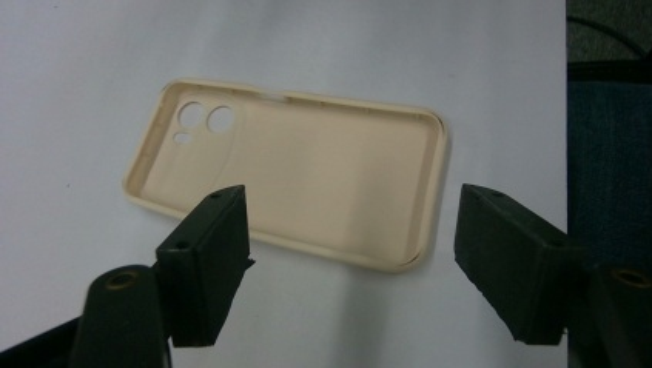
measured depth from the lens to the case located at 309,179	18.1 cm
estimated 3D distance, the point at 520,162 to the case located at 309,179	10.6 cm
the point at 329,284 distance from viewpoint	16.3 cm
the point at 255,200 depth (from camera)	18.5 cm
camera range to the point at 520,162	16.2 cm
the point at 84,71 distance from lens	24.4 cm
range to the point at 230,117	20.5 cm
